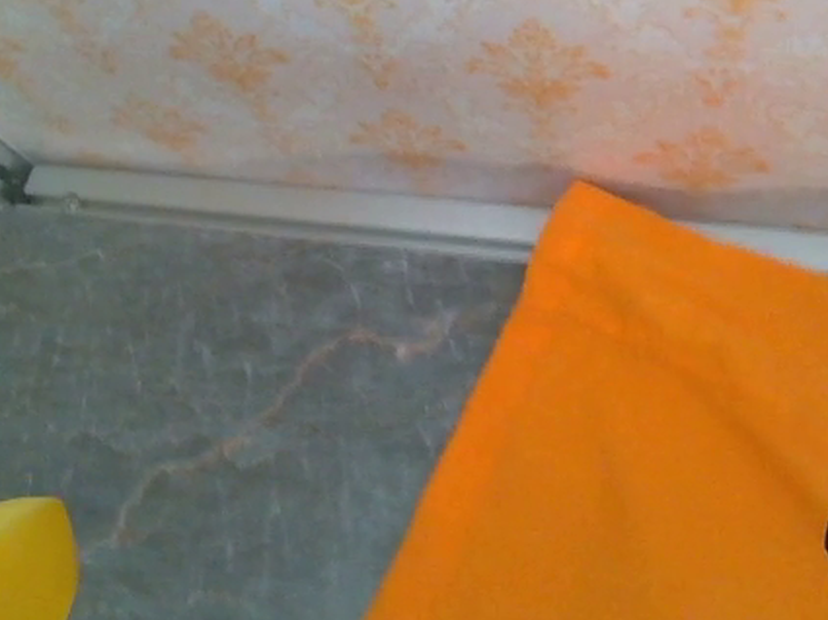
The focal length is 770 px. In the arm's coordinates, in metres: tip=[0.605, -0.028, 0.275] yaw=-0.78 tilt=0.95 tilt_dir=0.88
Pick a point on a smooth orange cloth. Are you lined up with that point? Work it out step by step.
Smooth orange cloth: at (616, 531)
Spot straight below the gripper: (529, 602)
Error right in the picture ≈ 0.038 m
Error up in the picture ≈ 0.027 m
Picture right, in the arm's axes = (cos(yaw), sin(yaw)) = (cos(-0.78), sin(-0.78)) = (0.711, -0.703)
Picture up, in the arm's axes = (-sin(yaw), cos(yaw)) = (0.703, 0.711)
Move = error right × picture right + error up × picture up = 0.038 × (0.711, -0.703) + 0.027 × (0.703, 0.711) = (0.046, -0.008) m
New position = tip + move = (0.605, -0.028) + (0.046, -0.008) = (0.651, -0.036) m
Length of the move = √(0.046² + (-0.008)²) = 0.047 m
Lined up (within 0.02 m)? 0.047 ≥ 0.02, so no
